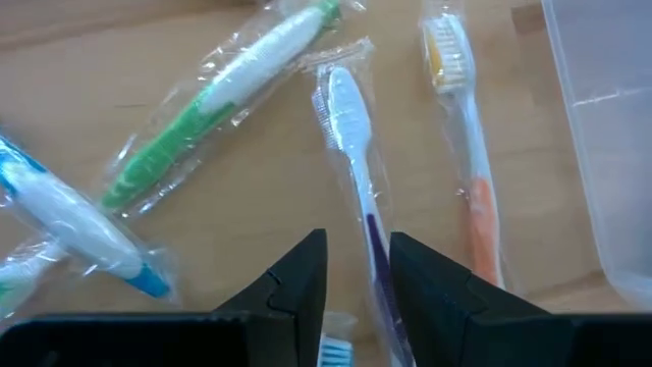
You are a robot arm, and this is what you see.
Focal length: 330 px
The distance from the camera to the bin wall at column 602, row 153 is 0.154 m.
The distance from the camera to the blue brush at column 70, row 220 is 0.129 m.
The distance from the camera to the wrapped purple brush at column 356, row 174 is 0.137 m.
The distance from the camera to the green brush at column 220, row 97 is 0.131 m.
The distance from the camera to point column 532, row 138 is 0.152 m.
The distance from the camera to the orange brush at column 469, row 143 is 0.146 m.
